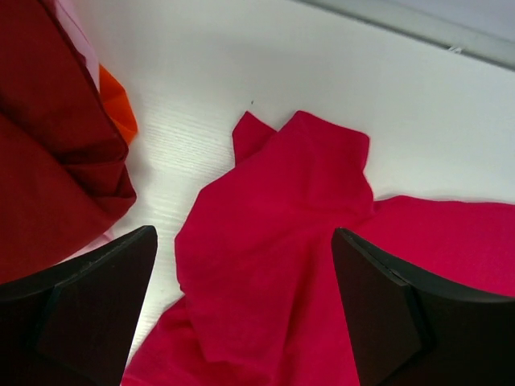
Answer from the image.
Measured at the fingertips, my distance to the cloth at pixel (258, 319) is 129 mm.
